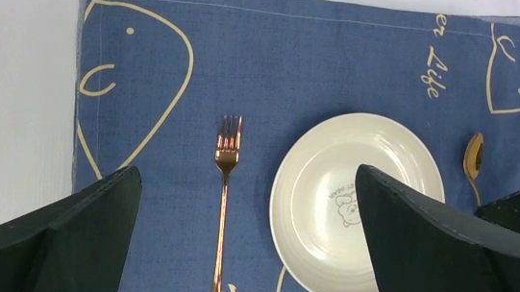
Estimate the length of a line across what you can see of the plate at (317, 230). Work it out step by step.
Real span ≈ 19.5 cm
Edges: (298, 282), (399, 124)
Span in the image = √((399 - 298)² + (282 - 124)²) = 188 px
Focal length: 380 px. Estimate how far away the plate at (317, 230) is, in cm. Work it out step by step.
Depth = focal length · real span / span in the image = 380 · 19.5 / 188 = 39.4 cm
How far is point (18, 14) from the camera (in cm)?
35.1
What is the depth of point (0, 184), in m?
0.34
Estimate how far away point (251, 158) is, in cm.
39.0
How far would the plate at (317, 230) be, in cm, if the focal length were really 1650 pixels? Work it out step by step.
Depth = focal length · real span / span in the image = 1650 · 19.5 / 188 = 171.1 cm
